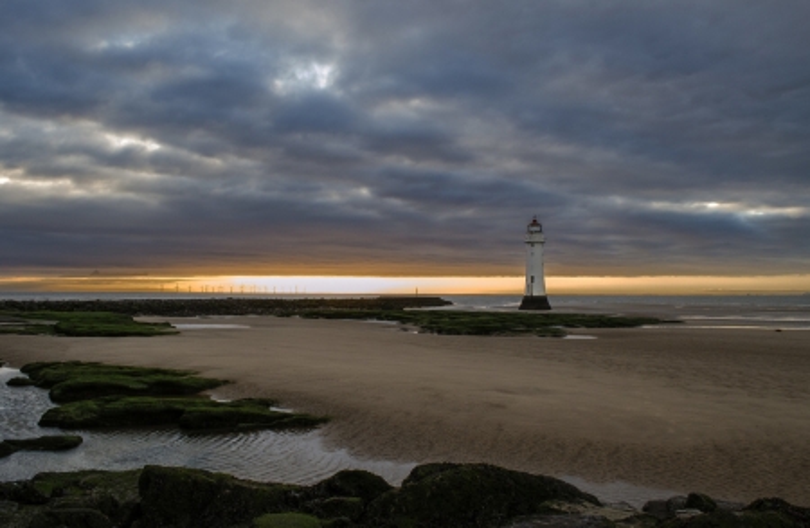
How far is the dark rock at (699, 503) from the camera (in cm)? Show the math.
Opposite edges: (686, 498), (717, 506)
Physical span ~ 39.2 cm
Apparent span = sqrt((717 - 686)**2 + (506 - 498)**2) = 32 px
Focal length ~ 610 px
Distance = focal length * physical span / apparent span = 610 * 39.2 / 32 = 747.2 cm
